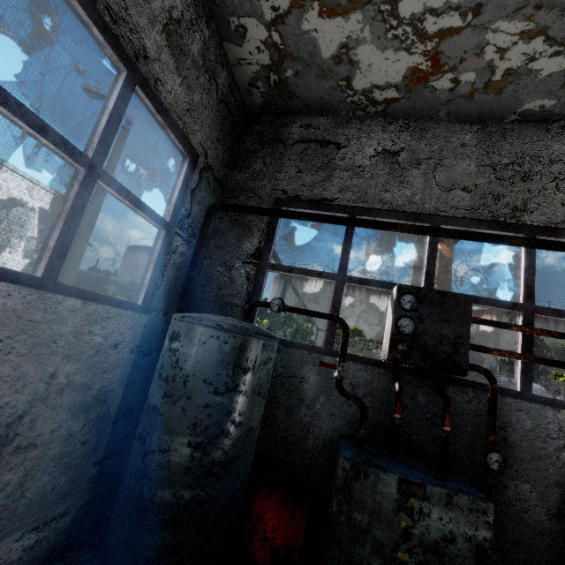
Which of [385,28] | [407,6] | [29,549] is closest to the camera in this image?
[29,549]

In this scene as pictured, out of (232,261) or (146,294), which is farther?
(232,261)

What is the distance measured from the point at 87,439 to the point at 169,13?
495cm

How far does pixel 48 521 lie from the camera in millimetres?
2871

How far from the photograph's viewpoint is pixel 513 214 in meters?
4.25

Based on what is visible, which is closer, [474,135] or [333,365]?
[333,365]

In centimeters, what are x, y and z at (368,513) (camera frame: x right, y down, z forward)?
(85, 228, 279)

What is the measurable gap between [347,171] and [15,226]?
28.5 m

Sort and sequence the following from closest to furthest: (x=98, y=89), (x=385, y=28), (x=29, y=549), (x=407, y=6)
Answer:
(x=29, y=549), (x=407, y=6), (x=385, y=28), (x=98, y=89)

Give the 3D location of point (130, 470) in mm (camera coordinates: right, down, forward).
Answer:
(-1632, 2010, 3027)

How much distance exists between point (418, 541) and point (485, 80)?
581cm

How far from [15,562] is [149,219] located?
11.9 feet

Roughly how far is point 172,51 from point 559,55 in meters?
4.88

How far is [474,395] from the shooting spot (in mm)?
3752

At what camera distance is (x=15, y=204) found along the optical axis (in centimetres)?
2219

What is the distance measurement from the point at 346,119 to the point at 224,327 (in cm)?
447

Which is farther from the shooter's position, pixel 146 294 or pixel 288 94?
pixel 288 94

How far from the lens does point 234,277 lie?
4805 mm

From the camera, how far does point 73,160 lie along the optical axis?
2.54 metres

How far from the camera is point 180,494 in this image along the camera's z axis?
9.12ft

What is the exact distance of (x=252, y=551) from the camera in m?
3.00

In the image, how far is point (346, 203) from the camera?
4.79 m

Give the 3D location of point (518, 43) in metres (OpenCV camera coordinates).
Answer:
(3.00, -3.03, 3.59)
